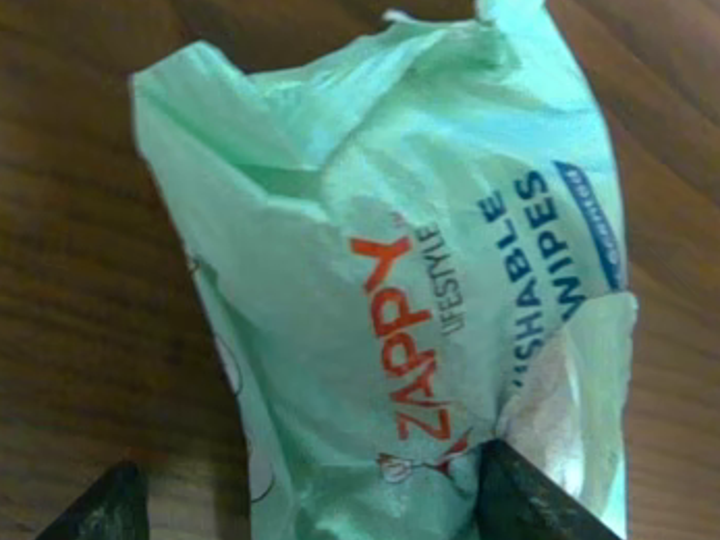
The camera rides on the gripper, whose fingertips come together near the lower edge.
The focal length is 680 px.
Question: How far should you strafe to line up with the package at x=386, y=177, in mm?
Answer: 12 mm right

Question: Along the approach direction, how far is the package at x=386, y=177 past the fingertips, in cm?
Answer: 1.4 cm

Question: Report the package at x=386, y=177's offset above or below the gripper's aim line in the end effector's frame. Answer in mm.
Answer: 45 mm up

